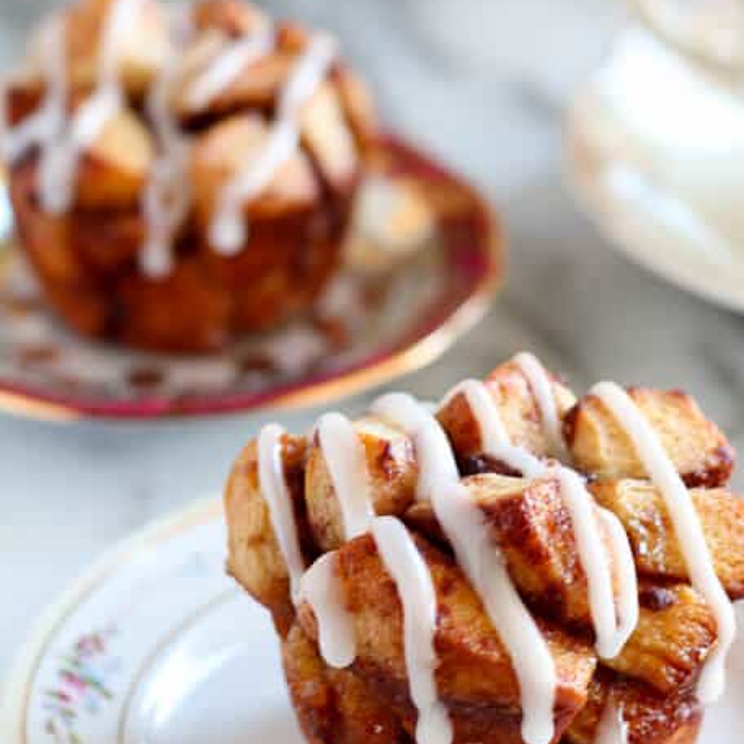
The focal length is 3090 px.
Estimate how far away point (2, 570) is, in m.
0.540
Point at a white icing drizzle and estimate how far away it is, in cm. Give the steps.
Location: (480, 563)
Endpoints: (398, 394), (552, 736)
Size in the image = √((552 - 398)² + (736 - 394)²) = 375 px
Real size ≈ 5.3 cm
Depth = focal length · real size / size in the image = 3090 · 5.3 / 375 = 43.7 cm
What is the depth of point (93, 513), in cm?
55.8
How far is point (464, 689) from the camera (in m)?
0.435
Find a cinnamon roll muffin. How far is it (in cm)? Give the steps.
Location: (500, 597)
Endpoints: (235, 578), (735, 622)
Size in the image = √((735 - 235)² + (622 - 578)²) = 502 px
Real size ≈ 7.3 cm
Depth = focal length · real size / size in the image = 3090 · 7.3 / 502 = 44.9 cm
